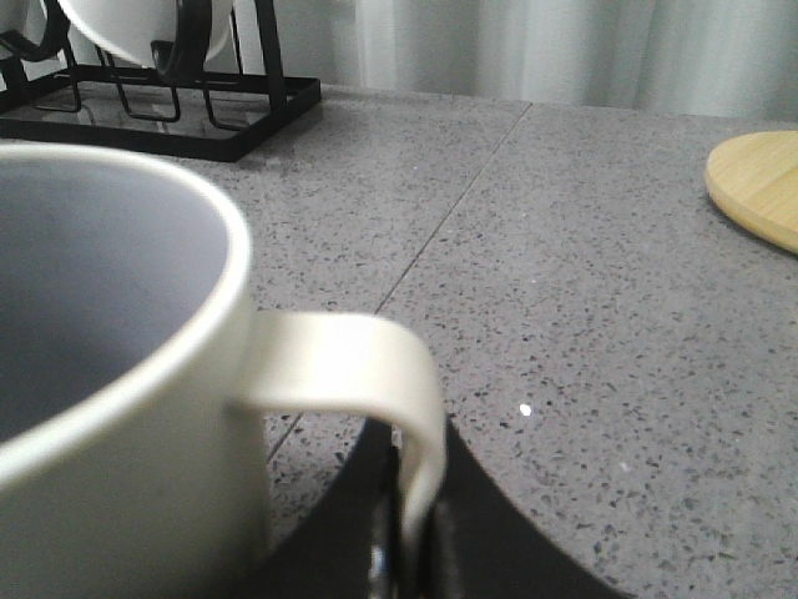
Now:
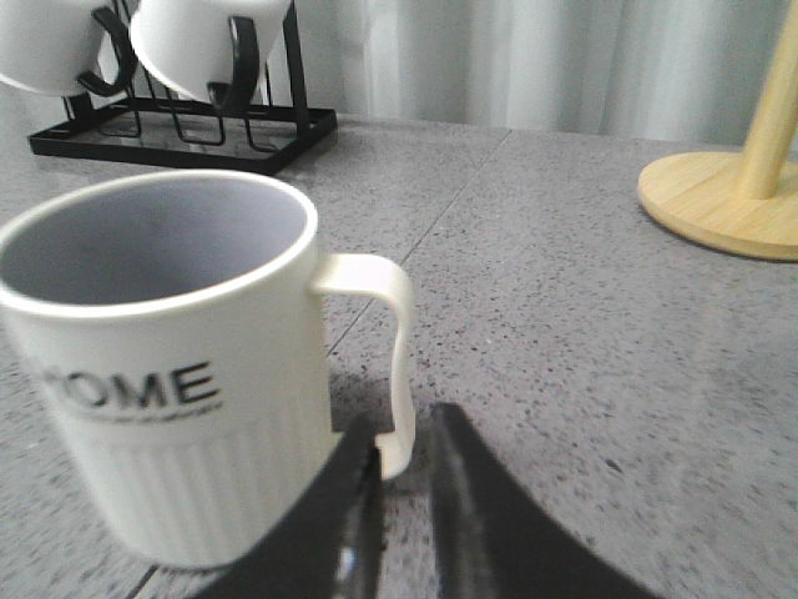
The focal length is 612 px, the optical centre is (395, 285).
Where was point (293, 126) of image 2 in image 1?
[265, 99]
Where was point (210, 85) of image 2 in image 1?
[153, 45]
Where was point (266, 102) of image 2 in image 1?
[236, 70]
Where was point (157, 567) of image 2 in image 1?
out of view
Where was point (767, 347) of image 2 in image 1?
out of view
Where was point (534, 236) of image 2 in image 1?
[573, 243]
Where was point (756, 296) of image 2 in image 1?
out of view
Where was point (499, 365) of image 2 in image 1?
[544, 454]
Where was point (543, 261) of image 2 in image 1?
[589, 280]
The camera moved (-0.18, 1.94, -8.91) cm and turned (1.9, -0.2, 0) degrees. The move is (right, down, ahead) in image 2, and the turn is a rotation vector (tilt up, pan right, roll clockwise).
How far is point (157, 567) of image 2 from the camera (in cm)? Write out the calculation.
Match in image 1: out of view, so can't triangulate
Depth ≈ 18.5 cm
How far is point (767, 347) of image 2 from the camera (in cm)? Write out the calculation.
Match in image 1: out of view, so can't triangulate
Depth ≈ 26.7 cm
